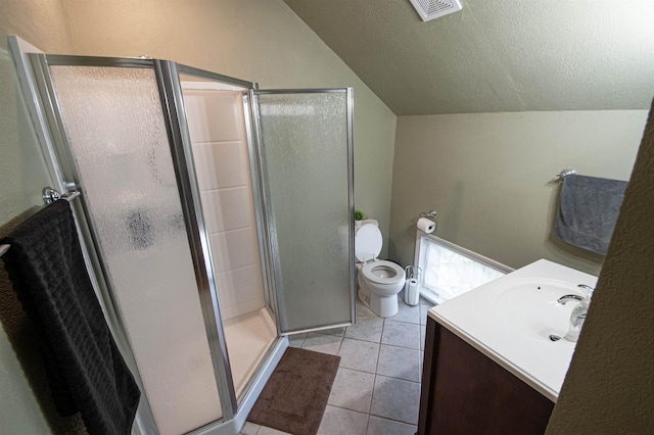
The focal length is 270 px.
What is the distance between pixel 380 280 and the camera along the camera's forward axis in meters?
2.32

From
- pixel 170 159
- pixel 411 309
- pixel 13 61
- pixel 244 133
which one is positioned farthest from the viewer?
pixel 411 309

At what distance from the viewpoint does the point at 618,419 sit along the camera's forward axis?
0.40 metres

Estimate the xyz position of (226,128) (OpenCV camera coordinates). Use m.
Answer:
(-0.72, -0.64, 1.94)

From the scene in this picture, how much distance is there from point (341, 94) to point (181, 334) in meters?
1.60

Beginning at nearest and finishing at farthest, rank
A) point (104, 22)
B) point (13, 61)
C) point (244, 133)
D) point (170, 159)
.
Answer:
point (13, 61), point (170, 159), point (104, 22), point (244, 133)

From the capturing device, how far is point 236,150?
2.01 m

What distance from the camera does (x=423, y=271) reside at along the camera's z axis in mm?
2699

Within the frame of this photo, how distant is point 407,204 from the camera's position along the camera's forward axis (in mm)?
2682

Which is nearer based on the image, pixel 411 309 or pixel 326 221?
pixel 326 221

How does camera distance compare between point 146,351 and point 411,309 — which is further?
point 411,309

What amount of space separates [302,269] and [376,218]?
113 centimetres

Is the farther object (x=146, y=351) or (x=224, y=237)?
(x=224, y=237)

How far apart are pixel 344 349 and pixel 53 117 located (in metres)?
2.11

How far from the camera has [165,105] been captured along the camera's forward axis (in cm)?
107

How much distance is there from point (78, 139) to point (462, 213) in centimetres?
233

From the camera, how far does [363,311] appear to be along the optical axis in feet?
8.39

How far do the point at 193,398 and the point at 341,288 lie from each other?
1147mm

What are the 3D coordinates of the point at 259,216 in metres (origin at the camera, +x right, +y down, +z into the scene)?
(-0.51, 0.00, 2.03)

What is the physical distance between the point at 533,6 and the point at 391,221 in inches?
80.3

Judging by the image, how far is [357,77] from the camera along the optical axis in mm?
2305

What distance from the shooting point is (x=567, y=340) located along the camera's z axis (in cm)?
103

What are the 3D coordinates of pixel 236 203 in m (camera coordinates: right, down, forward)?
(-0.71, -0.11, 2.12)
